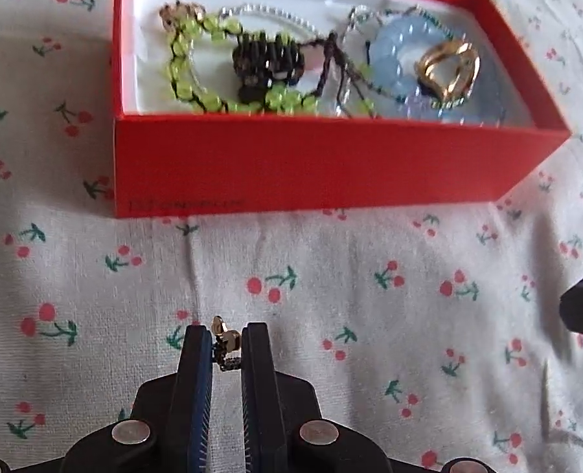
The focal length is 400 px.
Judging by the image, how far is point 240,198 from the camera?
0.544 ft

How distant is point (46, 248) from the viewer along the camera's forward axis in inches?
5.71

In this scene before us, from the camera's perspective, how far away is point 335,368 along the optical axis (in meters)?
0.164

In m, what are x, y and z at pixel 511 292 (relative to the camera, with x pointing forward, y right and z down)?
(0.199, 0.100, 0.026)

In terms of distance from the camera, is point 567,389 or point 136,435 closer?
point 136,435

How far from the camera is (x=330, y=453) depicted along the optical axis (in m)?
0.075

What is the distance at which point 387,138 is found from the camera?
0.490ft

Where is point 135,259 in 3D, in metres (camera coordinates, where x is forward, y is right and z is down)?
(0.156, -0.053, 0.008)

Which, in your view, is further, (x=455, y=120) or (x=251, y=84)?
(x=455, y=120)

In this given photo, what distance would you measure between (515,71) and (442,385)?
14.6 centimetres

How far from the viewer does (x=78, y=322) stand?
14.0cm

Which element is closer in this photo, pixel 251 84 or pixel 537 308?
pixel 251 84

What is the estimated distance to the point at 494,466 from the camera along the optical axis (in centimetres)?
15.9

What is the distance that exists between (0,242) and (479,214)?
0.202 m

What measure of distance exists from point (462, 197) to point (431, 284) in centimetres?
4.5

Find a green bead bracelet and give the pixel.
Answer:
(188,77)

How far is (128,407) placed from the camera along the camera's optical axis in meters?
0.135

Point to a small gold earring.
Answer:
[223,336]

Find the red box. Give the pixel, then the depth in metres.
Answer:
(316, 167), 0.157 metres

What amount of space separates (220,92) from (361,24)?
0.267 ft
